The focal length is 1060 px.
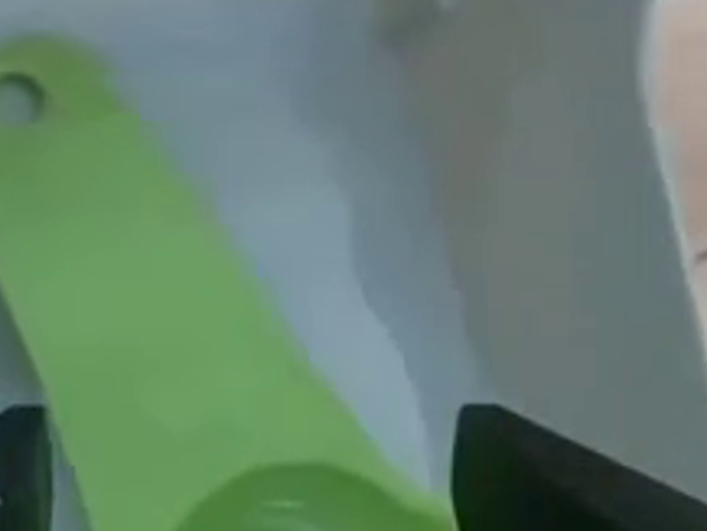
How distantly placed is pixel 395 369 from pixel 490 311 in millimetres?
19

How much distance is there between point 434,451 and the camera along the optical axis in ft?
0.617

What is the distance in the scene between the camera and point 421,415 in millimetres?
189

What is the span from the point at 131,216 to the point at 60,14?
1.58 inches

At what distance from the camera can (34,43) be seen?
163mm

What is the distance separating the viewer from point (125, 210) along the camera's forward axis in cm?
15.4

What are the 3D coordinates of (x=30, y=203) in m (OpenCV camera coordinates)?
(-0.048, -0.009, 0.151)

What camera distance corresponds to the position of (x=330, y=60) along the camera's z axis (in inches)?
7.43

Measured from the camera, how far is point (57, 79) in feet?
0.530

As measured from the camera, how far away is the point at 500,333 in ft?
0.626

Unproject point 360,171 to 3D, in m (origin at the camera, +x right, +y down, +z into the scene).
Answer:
(0.000, -0.016, 0.189)

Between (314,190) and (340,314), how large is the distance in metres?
0.022

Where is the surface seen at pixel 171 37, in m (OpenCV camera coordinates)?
(-0.031, -0.038, 0.177)

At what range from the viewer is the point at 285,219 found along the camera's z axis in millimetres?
182

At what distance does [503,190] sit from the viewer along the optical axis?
0.607 ft
